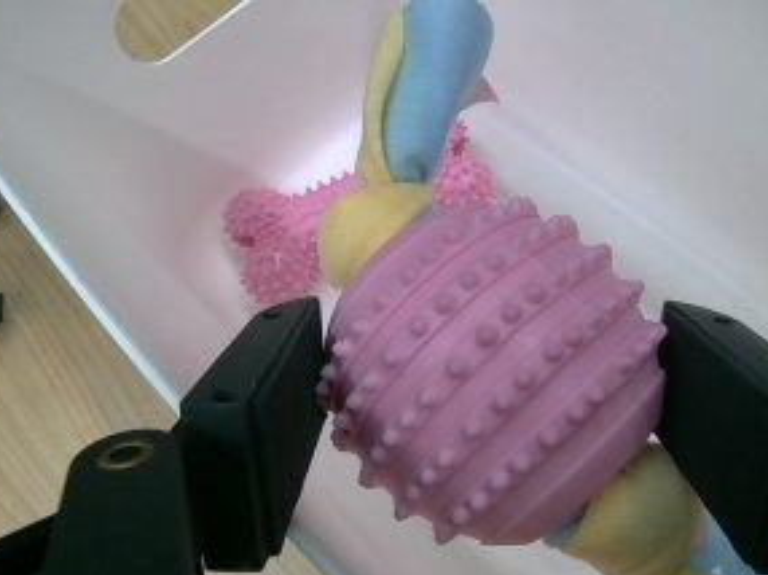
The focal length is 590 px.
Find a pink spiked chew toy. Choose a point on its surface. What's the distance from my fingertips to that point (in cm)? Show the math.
Where the fingertips would meet: pixel (488, 356), depth: about 11.2 cm
Pink spiked chew toy: pixel (492, 385), depth: about 7.9 cm
Forward = object depth - fingertip depth = 7.9 - 11.2 = -3.3 cm
Right of the fingertips: about -0.2 cm
Down from the fingertips: about 0.2 cm
Total distance = sqrt(forward^2 + right^2 + down^2) = sqrt((-3.3)^2 + (-0.2)^2 + 0.2^2) = 3.3 cm
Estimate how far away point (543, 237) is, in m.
0.09
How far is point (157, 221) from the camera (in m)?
0.23
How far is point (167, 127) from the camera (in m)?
0.23
